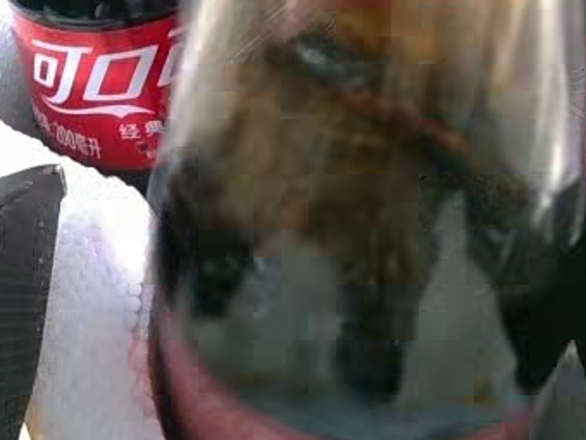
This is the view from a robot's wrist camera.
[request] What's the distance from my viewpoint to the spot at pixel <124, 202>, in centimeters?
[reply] About 10.4 cm.
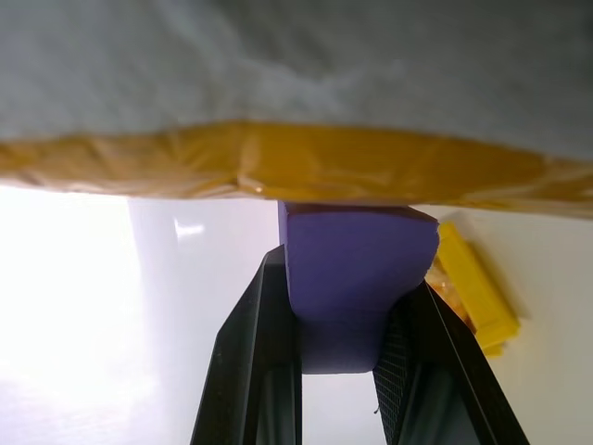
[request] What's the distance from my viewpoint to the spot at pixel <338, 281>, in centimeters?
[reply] About 6.6 cm.
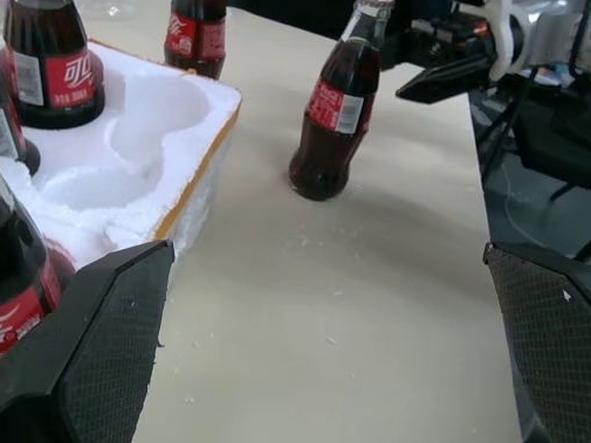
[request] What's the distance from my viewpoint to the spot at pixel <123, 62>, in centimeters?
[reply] About 32.3 cm.
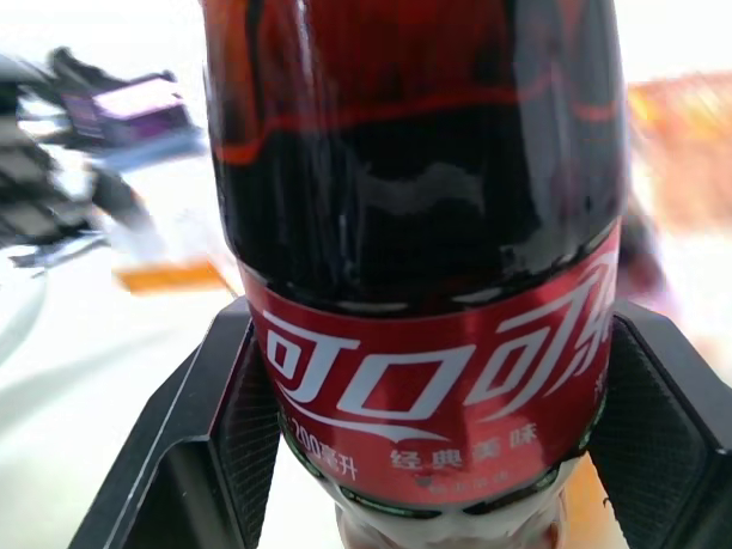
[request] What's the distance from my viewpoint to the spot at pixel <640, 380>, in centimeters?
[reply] About 6.6 cm.
